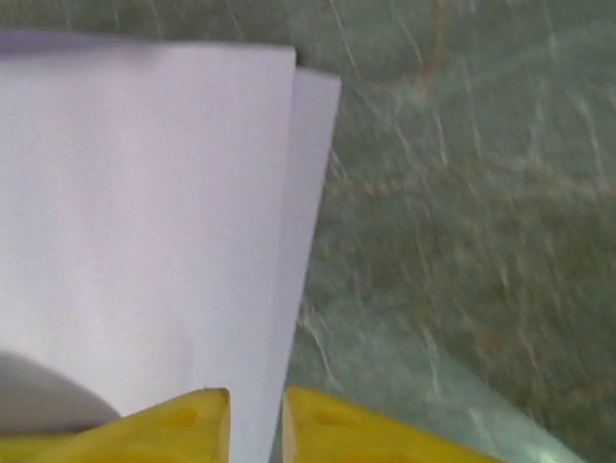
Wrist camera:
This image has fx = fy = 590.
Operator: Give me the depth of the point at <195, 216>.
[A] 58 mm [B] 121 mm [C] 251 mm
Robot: B
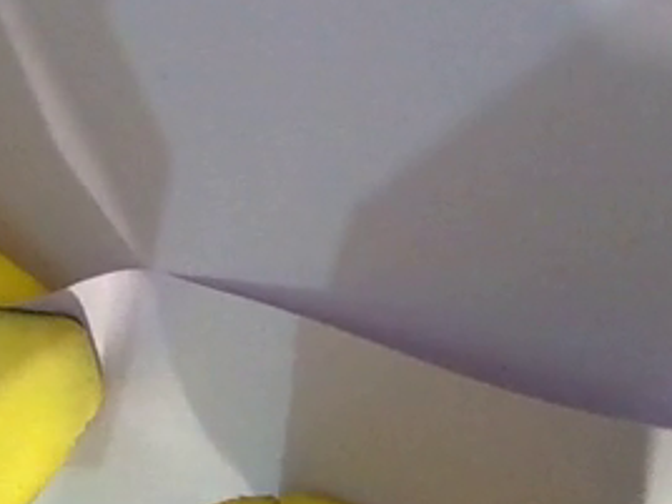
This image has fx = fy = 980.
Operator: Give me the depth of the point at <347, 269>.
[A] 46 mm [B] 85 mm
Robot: B
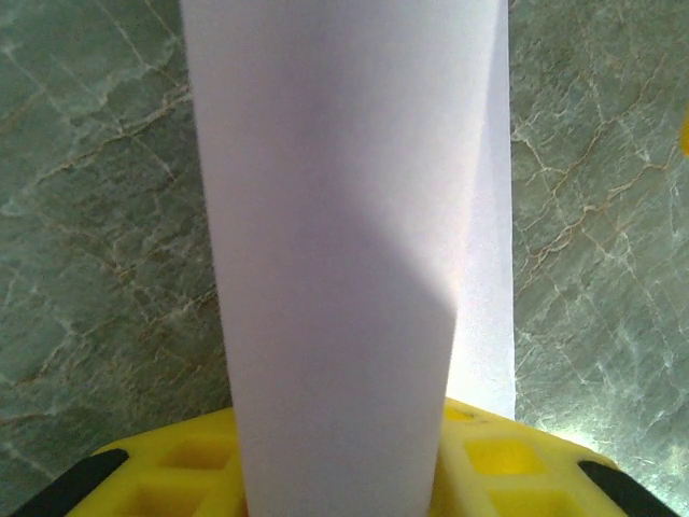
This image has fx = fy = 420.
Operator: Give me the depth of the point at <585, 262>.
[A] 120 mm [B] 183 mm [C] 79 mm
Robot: A
